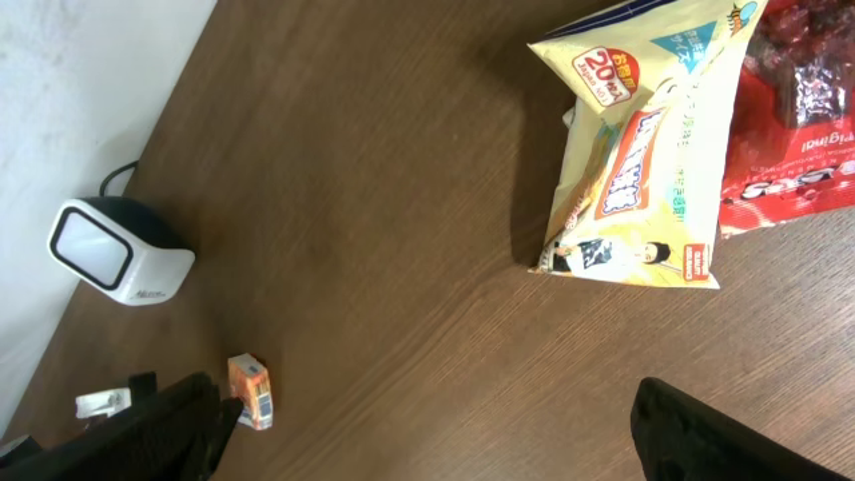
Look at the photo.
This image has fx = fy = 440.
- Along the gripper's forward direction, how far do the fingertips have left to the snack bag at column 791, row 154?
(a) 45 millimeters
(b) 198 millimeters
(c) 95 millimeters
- b
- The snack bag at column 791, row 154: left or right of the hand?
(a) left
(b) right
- b
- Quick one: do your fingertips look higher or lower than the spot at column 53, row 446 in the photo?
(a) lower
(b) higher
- b
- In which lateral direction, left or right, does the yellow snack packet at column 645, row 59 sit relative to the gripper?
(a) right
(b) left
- a
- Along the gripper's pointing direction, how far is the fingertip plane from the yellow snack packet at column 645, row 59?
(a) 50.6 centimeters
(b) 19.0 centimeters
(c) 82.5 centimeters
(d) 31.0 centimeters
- b
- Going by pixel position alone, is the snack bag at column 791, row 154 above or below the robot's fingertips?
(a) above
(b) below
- a
